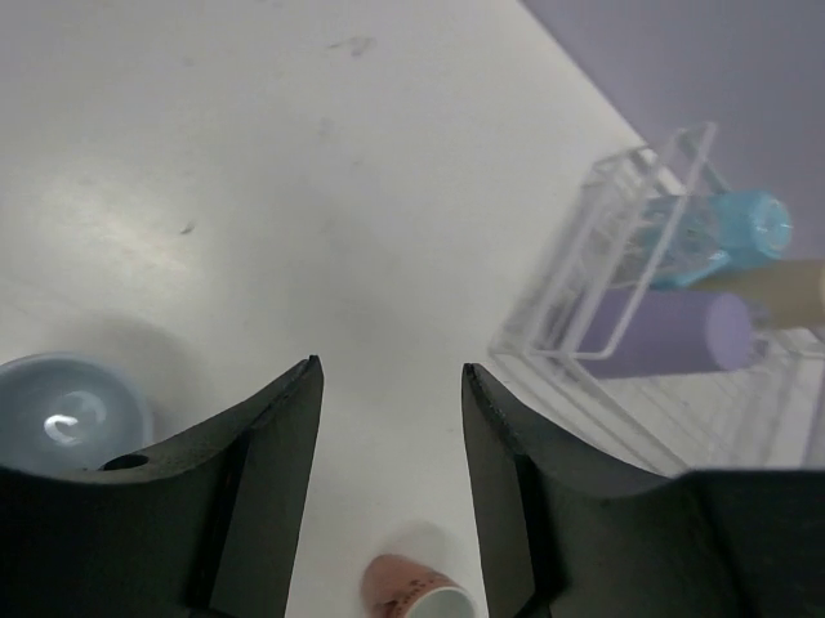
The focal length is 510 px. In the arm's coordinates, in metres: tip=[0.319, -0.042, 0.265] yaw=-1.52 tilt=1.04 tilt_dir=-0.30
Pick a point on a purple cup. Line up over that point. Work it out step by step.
Purple cup: pixel (683, 331)
Spot straight below the gripper: (231, 353)
Offset right in the image ~ 0.298 m
Offset up in the image ~ 0.020 m
Image right, in the arm's axes = (cos(yaw), sin(yaw)) = (cos(-1.52), sin(-1.52)) = (0.051, -0.999)
Image up, in the arm's axes = (-sin(yaw), cos(yaw)) = (0.999, 0.051)
Move = offset right * image right + offset up * image up = 0.298 * (0.051, -0.999) + 0.020 * (0.999, 0.051) = (0.035, -0.297) m
New position = tip + move = (0.319, -0.042) + (0.035, -0.297) = (0.354, -0.339) m
Length of the move = sqrt(0.035**2 + (-0.297)**2) = 0.299 m
Lined up already (within 0.02 m)? 0.299 >= 0.02, so no
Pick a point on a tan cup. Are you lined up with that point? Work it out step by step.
Tan cup: pixel (400, 589)
Spot straight below the gripper: (231, 353)
Offset right in the image ~ 0.110 m
Offset up in the image ~ -0.168 m
Image right, in the arm's axes = (cos(yaw), sin(yaw)) = (cos(-1.52), sin(-1.52)) = (0.051, -0.999)
Image up, in the arm's axes = (-sin(yaw), cos(yaw)) = (0.999, 0.051)
Move = offset right * image right + offset up * image up = 0.110 * (0.051, -0.999) + (-0.168) * (0.999, 0.051) = (-0.162, -0.118) m
New position = tip + move = (0.319, -0.042) + (-0.162, -0.118) = (0.157, -0.160) m
Length of the move = sqrt((-0.162)**2 + (-0.118)**2) = 0.200 m
Lined up (within 0.02 m)? 0.200 >= 0.02, so no
